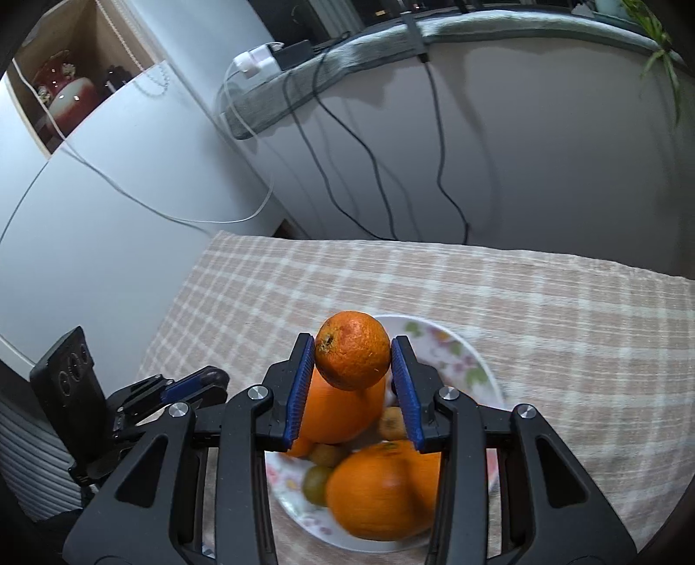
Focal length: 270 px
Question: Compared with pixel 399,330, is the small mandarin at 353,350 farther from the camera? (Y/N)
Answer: N

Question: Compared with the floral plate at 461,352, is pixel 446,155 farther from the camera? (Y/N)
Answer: Y

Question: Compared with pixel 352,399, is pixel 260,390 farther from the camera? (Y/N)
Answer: N

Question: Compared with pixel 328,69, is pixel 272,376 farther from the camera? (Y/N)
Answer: N

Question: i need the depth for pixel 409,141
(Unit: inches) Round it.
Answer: 14 inches

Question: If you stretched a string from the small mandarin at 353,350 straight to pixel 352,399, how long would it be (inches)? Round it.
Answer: 2 inches

